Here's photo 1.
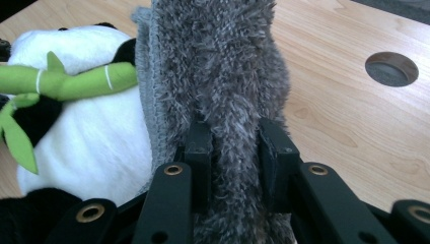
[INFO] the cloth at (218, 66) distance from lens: 0.094 m.
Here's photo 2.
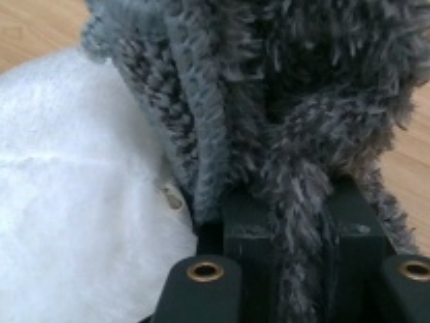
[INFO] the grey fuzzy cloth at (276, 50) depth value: 0.087 m.
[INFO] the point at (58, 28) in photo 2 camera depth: 0.323 m.
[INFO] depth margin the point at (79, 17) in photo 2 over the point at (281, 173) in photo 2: 0.239 m.
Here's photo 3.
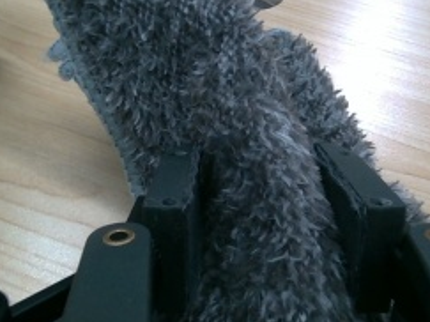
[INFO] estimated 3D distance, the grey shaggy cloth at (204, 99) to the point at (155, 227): 0.035 m.
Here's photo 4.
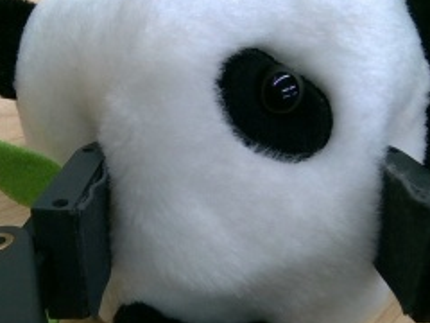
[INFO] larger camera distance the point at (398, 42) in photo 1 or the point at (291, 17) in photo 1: The point at (291, 17) in photo 1.
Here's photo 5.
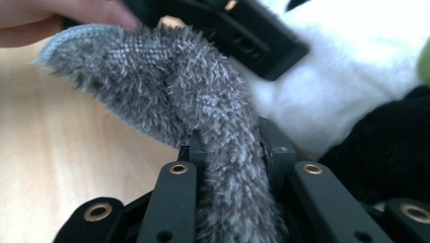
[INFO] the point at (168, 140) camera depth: 0.112 m.
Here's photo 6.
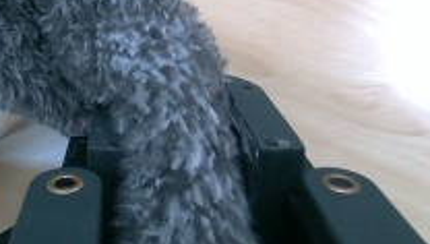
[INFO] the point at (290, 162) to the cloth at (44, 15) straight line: 0.060 m.
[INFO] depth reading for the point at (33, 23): 0.096 m.
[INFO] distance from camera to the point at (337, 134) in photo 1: 0.213 m.
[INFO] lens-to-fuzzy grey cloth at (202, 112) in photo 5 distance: 0.087 m.
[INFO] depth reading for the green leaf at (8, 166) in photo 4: 0.109 m.
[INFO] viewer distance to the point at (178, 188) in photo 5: 0.063 m.
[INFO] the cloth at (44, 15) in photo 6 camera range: 0.094 m.
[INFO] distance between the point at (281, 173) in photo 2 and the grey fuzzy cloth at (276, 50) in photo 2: 0.024 m.
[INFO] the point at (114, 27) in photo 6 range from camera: 0.089 m.
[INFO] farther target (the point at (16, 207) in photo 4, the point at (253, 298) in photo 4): The point at (16, 207) in photo 4.
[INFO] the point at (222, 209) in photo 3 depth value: 0.085 m.
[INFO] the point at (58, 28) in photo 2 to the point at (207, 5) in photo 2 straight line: 0.273 m.
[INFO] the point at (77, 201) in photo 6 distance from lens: 0.066 m.
